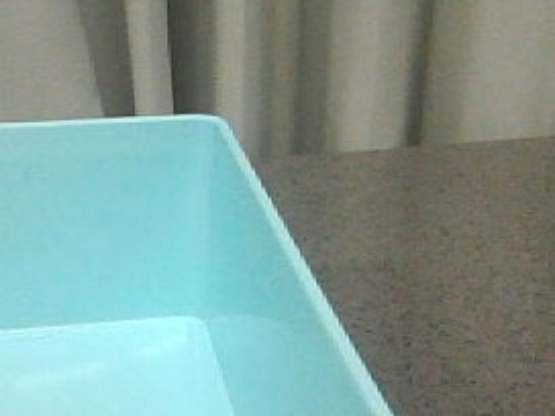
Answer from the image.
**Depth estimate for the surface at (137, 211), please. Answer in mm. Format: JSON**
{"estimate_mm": 453}

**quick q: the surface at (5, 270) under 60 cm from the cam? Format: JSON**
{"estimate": true}

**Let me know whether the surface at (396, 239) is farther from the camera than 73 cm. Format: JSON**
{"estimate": false}

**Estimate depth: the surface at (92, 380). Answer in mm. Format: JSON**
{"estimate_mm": 423}

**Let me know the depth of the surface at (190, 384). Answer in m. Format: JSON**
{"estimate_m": 0.423}

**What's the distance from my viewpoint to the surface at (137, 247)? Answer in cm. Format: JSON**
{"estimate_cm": 45.9}

